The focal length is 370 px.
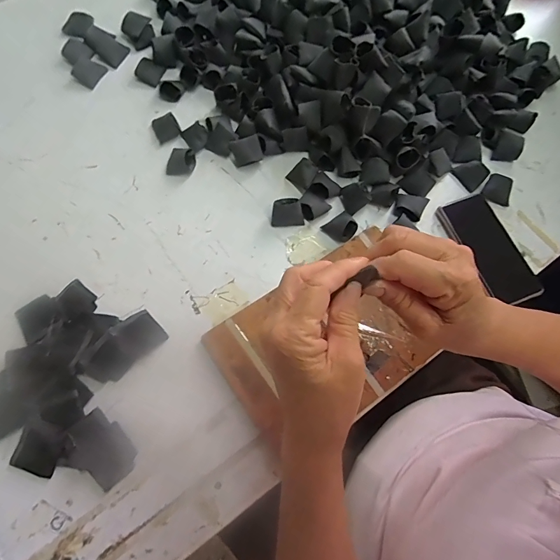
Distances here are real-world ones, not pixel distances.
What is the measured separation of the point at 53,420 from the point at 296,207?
0.384m

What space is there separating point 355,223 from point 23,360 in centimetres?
43.6

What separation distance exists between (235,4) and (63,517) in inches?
30.27

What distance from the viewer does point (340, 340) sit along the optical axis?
227mm

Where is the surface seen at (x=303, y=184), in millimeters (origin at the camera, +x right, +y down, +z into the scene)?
(34, -136, 534)

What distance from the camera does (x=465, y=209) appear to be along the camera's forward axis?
526 millimetres

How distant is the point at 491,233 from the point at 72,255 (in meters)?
0.569

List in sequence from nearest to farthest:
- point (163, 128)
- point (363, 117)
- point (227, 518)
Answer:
point (227, 518)
point (363, 117)
point (163, 128)

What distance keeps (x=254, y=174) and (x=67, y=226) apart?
0.266 meters

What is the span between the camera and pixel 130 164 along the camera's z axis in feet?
1.791

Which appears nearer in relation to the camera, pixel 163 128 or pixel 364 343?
pixel 364 343

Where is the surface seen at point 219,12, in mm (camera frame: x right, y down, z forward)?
(-96, -428, 599)

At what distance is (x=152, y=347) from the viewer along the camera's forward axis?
0.446 m

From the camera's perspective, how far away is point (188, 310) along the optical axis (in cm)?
47.0

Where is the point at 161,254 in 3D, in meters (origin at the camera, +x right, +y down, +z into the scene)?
(-0.157, -0.034, 0.495)

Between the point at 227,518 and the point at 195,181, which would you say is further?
the point at 195,181

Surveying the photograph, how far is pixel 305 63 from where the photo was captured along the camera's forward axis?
532 mm

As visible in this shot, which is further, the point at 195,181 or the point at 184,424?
the point at 195,181

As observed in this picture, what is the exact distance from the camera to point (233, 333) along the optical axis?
0.448 meters

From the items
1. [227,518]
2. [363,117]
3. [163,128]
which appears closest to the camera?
[227,518]

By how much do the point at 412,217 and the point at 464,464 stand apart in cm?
32.0

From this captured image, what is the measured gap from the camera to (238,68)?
1.875 feet

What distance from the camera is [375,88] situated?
513 mm
